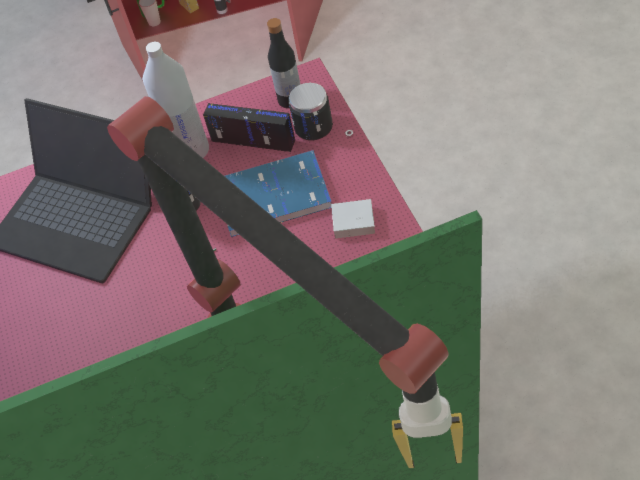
measured depth of the bottle @ (174, 97) (metres): 1.96
distance from camera to the spot at pixel (39, 193) (metres): 2.11
3D dist the laptop @ (76, 196) to the spot at pixel (84, 142) (metres): 0.13
